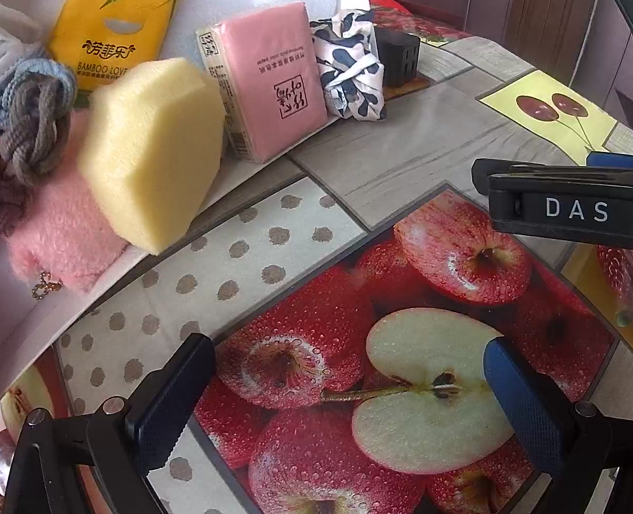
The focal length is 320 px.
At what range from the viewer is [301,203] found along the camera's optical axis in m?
0.153

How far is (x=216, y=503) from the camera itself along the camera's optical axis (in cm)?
8.3

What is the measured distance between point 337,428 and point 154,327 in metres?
0.083

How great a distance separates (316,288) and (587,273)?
132 mm

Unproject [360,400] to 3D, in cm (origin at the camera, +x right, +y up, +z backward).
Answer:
(1.4, -4.8, -10.1)

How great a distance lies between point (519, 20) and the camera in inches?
11.35

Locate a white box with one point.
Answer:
[13,328]

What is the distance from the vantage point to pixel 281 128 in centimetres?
15.4

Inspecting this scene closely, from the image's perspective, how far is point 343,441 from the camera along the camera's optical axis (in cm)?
9.4

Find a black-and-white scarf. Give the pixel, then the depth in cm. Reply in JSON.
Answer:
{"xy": [350, 62], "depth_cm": 14.8}

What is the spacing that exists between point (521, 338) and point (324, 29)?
0.584 feet

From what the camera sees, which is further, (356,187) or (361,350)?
(356,187)

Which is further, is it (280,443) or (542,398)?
(280,443)

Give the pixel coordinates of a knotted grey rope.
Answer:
(13, 140)

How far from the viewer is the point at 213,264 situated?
0.448 ft

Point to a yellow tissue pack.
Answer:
(112, 14)

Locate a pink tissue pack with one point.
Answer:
(275,77)

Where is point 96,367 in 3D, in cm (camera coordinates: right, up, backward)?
(-9.8, -4.8, -11.2)

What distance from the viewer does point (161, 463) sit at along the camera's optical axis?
0.067 meters

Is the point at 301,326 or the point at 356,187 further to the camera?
the point at 356,187

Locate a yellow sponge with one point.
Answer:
(154,151)

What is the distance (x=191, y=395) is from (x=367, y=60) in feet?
0.561

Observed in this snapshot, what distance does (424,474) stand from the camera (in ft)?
0.274
